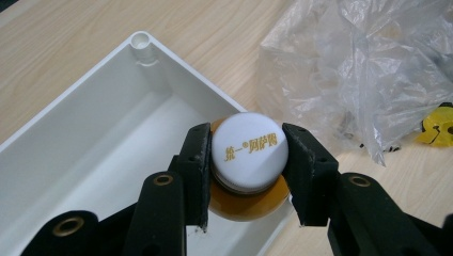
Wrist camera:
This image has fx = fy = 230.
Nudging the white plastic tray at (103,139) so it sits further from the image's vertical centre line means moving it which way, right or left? Left
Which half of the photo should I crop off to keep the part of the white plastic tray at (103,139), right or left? Right
